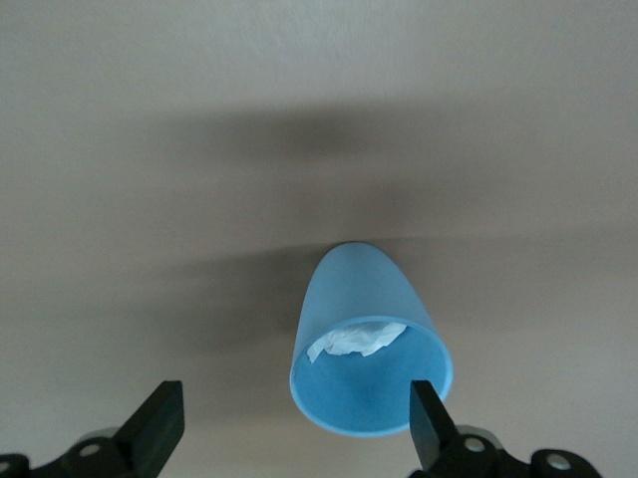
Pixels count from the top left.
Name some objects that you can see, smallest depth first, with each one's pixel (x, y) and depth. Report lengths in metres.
- blue plastic cup: [352, 394]; 0.226 m
- white tissue: [366, 339]; 0.243 m

